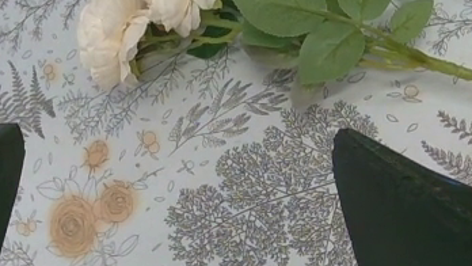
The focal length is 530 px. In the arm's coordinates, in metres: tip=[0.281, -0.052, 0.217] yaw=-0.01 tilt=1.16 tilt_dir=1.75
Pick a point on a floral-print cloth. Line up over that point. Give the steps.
Floral-print cloth: pixel (178, 205)
Going straight down, the gripper lands at: (307, 177)
Gap right in the image ≈ -0.089 m
Gap up in the image ≈ -0.017 m
Image right, in the arm's axes = (cos(yaw), sin(yaw)) = (cos(-0.01), sin(-0.01)) = (1.000, -0.010)
Image up, in the arm's axes = (-sin(yaw), cos(yaw)) = (0.010, 1.000)
Move = gap right × image right + gap up × image up = -0.089 × (1.000, -0.010) + (-0.017) × (0.010, 1.000) = (-0.089, -0.016) m
New position = tip + move = (0.281, -0.052) + (-0.089, -0.016) = (0.192, -0.068) m
Distance to move = √((-0.089)² + (-0.016)²) = 0.090 m
Lined up to begin with (within 0.02 m)? 0.090 ≥ 0.02, so no
